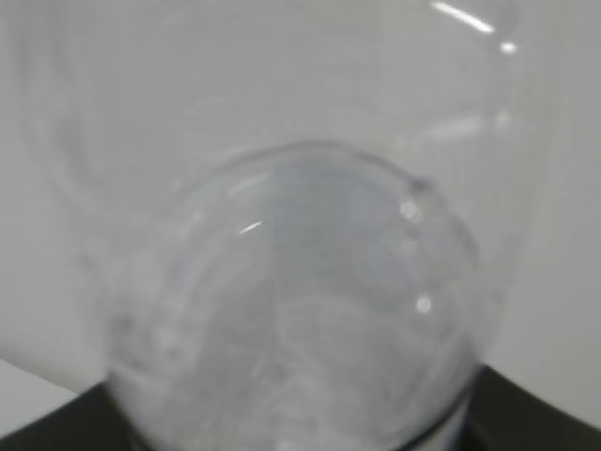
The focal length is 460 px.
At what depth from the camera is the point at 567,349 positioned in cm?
34.6

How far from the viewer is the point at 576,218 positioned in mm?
324

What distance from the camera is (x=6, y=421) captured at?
0.350 meters

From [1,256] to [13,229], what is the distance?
0.029 m

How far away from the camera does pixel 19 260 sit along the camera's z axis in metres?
0.408

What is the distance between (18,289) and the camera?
1.360ft

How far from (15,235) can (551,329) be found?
0.441 metres

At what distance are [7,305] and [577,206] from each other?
0.475 metres

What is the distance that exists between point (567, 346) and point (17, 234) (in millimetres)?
454

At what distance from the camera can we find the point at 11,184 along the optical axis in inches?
15.35

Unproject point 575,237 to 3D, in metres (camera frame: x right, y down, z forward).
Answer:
(0.192, 0.020, 0.328)

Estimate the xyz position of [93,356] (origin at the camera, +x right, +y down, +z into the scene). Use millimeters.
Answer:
(-191, 135, 423)

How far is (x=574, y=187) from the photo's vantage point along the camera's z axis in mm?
320

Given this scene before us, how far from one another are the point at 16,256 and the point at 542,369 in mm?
442

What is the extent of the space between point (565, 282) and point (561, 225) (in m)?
0.043

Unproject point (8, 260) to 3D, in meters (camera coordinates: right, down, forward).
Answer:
(-0.258, 0.046, 0.408)

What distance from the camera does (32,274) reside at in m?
0.410

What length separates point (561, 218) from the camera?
0.325 metres
